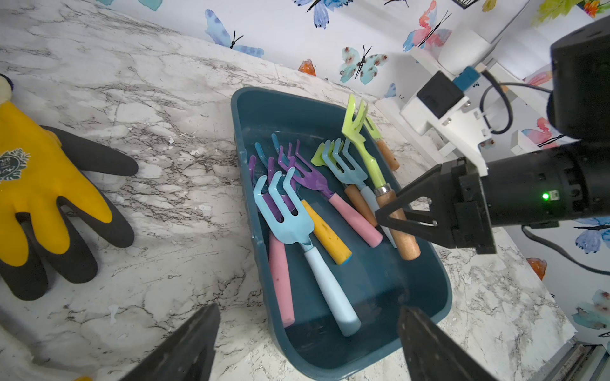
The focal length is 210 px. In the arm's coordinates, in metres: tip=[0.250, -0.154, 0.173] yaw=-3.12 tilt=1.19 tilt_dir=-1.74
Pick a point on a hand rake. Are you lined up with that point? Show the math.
Hand rake: at (355, 132)
Going straight down, the gripper lands at: (239, 349)
Gap right in the image ≈ 0.067 m
Gap up in the image ≈ 0.184 m
Image right, in the arm's axes = (cos(yaw), sin(yaw)) = (cos(-3.12), sin(-3.12)) = (-1.000, -0.022)
Image up, in the arm's axes = (-sin(yaw), cos(yaw)) = (0.022, -1.000)
Move = gap right × image right + gap up × image up = 0.067 × (-1.000, -0.022) + 0.184 × (0.022, -1.000) = (-0.063, -0.185) m
Target = tip + move = (0.250, -0.154) + (-0.063, -0.185) = (0.187, -0.339) m
Length of the move = √((-0.063)² + (-0.185)²) = 0.195 m
Lined up (within 0.02 m)? 0.195 ≥ 0.02, so no
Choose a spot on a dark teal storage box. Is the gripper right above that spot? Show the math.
Dark teal storage box: at (245, 171)
Going straight down, the gripper lands at: (239, 349)
Gap right in the image ≈ -0.037 m, ignoring height (the point only appears right of the landing spot because of the viewpoint)
Gap up in the image ≈ 0.144 m
Image right, in the arm's axes = (cos(yaw), sin(yaw)) = (cos(-3.12), sin(-3.12)) = (-1.000, -0.022)
Image up, in the arm's axes = (-sin(yaw), cos(yaw)) = (0.022, -1.000)
Move = gap right × image right + gap up × image up = -0.037 × (-1.000, -0.022) + 0.144 × (0.022, -1.000) = (0.040, -0.143) m
Target = tip + move = (0.250, -0.154) + (0.040, -0.143) = (0.290, -0.297) m
Length of the move = √(0.040² + (-0.143)²) = 0.148 m
Lined up (within 0.02 m)? 0.148 ≥ 0.02, so no
